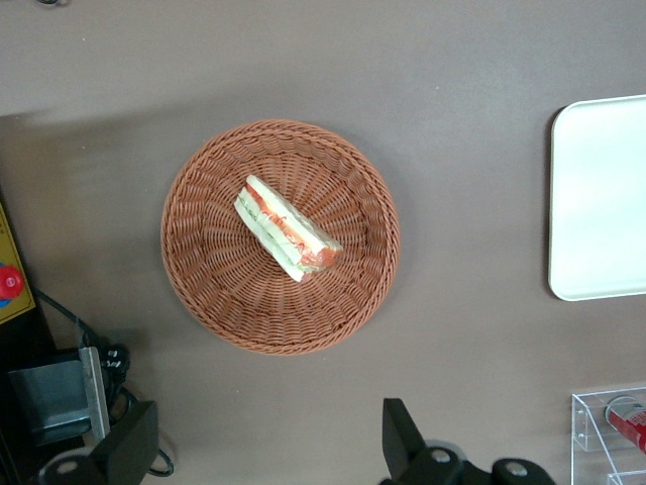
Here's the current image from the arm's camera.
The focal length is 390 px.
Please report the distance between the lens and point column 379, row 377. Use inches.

22.9in

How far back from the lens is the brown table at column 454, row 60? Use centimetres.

48.9cm

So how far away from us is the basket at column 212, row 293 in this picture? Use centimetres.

52.5cm

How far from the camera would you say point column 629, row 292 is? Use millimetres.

551mm

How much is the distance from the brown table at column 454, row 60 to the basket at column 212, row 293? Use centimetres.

43.4cm

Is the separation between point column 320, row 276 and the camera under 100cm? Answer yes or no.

Yes

